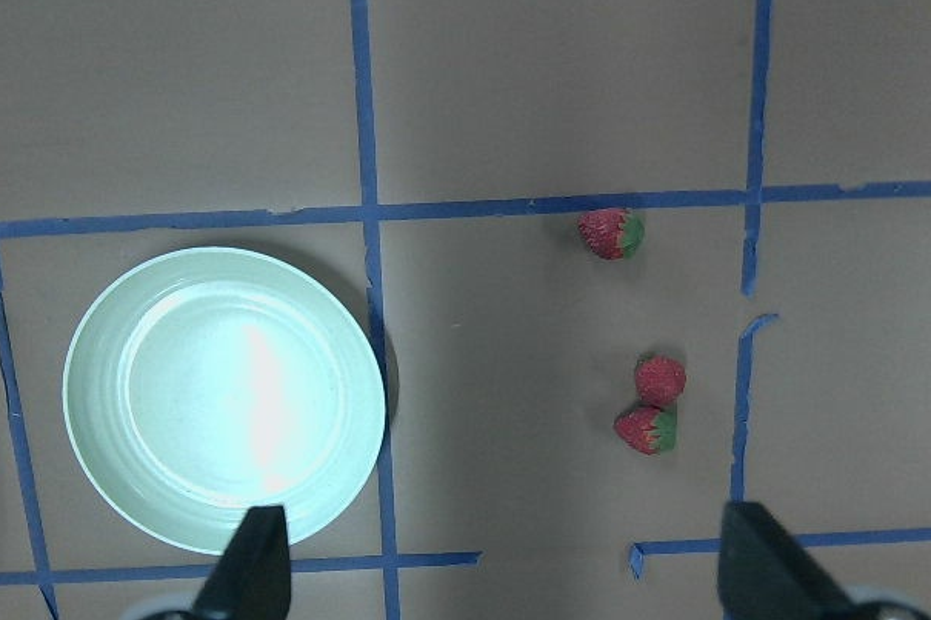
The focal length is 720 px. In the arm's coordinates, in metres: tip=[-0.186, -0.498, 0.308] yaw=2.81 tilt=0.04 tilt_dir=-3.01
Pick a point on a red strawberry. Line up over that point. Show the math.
Red strawberry: pixel (611, 231)
Going straight down, the gripper lands at: (461, 319)
Offset right in the picture ≈ 0.087 m
Offset up in the picture ≈ 0.055 m
Picture right, in the arm's axes = (cos(yaw), sin(yaw)) = (cos(2.81), sin(2.81)) = (-0.946, 0.326)
Picture up, in the arm's axes = (-sin(yaw), cos(yaw)) = (-0.326, -0.946)
Move = offset right × picture right + offset up × picture up = 0.087 × (-0.946, 0.326) + 0.055 × (-0.326, -0.946) = (-0.100, -0.024) m
Goal = tip + move = (-0.186, -0.498) + (-0.100, -0.024) = (-0.286, -0.522) m
Length of the move = √((-0.100)² + (-0.024)²) = 0.103 m
Lined up already (within 0.02 m)? 0.103 ≥ 0.02, so no
